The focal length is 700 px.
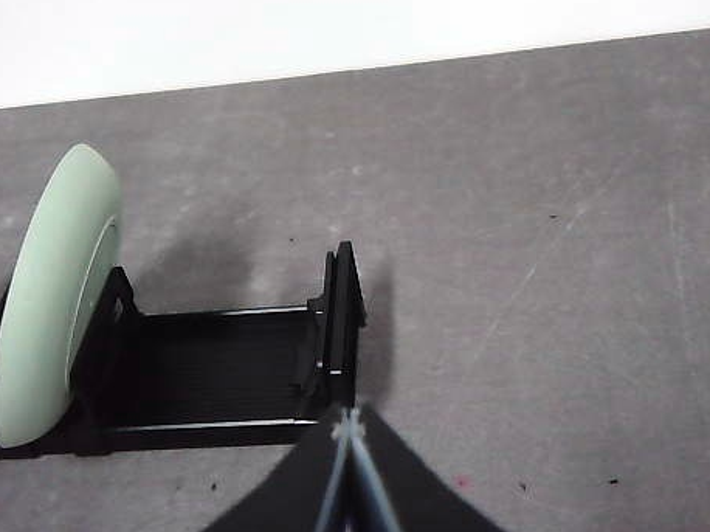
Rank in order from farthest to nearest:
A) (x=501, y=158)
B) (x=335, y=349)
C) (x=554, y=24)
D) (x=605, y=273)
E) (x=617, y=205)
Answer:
(x=554, y=24) > (x=501, y=158) > (x=617, y=205) > (x=605, y=273) > (x=335, y=349)

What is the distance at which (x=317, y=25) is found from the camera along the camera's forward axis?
0.80m

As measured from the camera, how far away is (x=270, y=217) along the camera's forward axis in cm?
64.3

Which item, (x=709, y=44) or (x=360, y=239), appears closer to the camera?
(x=360, y=239)

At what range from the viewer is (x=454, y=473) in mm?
436

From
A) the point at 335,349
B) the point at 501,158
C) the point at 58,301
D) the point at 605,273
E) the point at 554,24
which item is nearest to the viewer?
the point at 58,301

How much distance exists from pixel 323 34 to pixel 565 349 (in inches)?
19.06

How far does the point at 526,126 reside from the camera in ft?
2.27

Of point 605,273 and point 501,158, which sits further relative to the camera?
point 501,158

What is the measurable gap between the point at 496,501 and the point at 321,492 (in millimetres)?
356

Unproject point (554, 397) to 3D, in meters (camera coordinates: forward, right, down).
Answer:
(0.466, 0.133, 0.088)

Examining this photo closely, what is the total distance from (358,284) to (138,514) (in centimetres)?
21.4

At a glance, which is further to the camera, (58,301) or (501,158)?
(501,158)

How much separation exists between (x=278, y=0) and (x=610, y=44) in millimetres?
370

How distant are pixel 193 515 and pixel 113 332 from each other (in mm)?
151

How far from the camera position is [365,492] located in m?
0.10

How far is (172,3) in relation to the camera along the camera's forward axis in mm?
784

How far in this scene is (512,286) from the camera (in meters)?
0.54

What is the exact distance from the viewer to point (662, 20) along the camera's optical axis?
0.79 m

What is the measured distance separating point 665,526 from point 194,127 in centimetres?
59.5

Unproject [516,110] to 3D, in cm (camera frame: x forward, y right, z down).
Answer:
(71.4, 16.4, -15.7)

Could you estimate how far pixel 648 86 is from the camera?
2.346ft

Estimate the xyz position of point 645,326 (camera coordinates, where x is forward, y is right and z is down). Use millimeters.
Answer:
(498, 206, 43)
